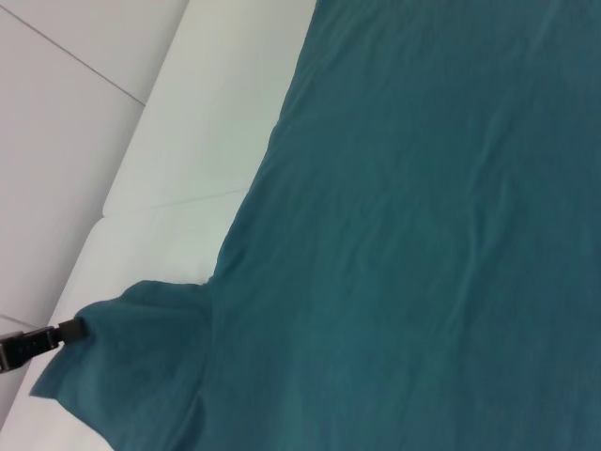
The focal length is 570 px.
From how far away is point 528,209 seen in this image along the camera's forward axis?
35.3cm

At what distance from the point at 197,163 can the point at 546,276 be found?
0.471m

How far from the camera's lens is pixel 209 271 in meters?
0.568

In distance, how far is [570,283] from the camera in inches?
12.41

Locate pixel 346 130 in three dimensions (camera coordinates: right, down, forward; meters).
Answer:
(0.036, -0.089, 0.519)

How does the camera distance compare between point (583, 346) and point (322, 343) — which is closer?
point (583, 346)

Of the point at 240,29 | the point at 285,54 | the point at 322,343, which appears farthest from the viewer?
the point at 240,29

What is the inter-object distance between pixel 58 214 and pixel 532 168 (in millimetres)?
681

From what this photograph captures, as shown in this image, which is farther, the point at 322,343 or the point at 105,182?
the point at 105,182

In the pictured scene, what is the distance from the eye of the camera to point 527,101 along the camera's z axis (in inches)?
15.43

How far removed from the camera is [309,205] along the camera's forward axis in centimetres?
50.6

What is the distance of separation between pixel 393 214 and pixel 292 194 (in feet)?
0.422

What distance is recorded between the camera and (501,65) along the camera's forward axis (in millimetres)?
423

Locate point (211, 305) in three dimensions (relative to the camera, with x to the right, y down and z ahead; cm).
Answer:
(-8.8, 7.3, 52.9)

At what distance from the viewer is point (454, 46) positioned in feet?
1.536

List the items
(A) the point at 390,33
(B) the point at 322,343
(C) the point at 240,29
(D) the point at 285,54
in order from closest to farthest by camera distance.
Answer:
(B) the point at 322,343
(A) the point at 390,33
(D) the point at 285,54
(C) the point at 240,29

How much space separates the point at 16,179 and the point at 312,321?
0.554 meters

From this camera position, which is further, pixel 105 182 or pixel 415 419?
pixel 105 182

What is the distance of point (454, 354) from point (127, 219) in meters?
0.542

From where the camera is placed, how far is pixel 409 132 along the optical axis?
0.459 metres

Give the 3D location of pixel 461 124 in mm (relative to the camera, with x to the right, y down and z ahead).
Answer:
(115, -76, 424)

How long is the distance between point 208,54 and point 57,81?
0.225 m

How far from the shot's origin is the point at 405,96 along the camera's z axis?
48.2 cm
